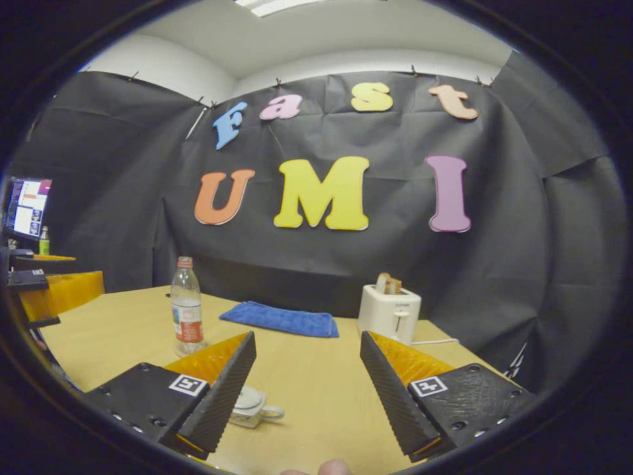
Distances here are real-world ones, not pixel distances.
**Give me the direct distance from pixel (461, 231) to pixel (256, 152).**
93.0 cm

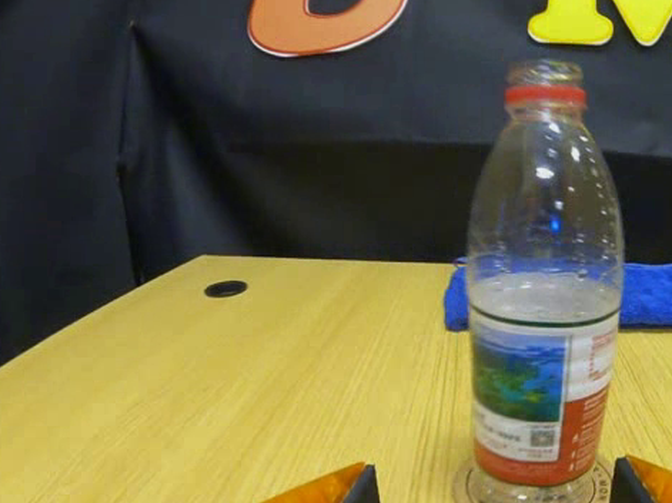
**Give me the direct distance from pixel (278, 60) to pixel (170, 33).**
25.0 cm

